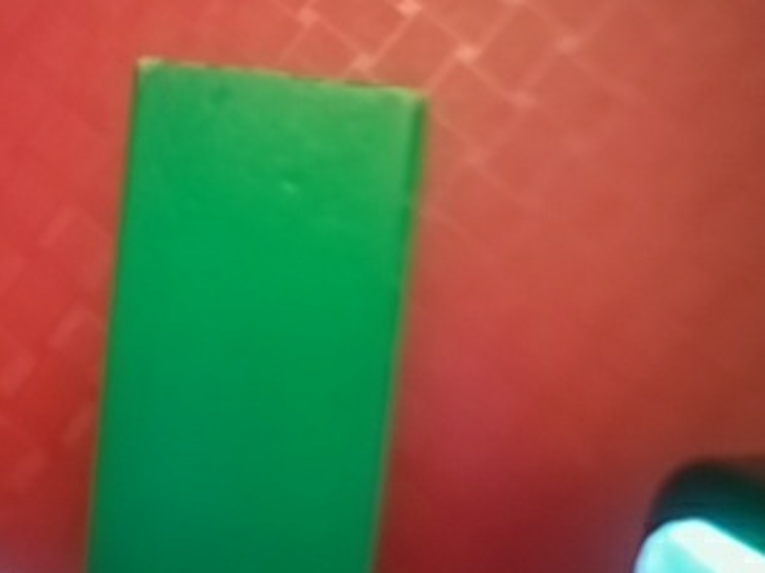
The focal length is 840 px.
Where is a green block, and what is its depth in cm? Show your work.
Location: (253, 377)
Opposite edges: (106, 361), (394, 395)
Size in pixels = √((394 - 106)² + (395 - 361)²) = 290 px
Real size ≈ 2.9 cm
Distance from the camera = focal length × real size / size in pixels = 840 × 2.9 / 290 = 8.4 cm
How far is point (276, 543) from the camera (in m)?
0.08
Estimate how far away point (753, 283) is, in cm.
9.5
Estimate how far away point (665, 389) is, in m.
0.10
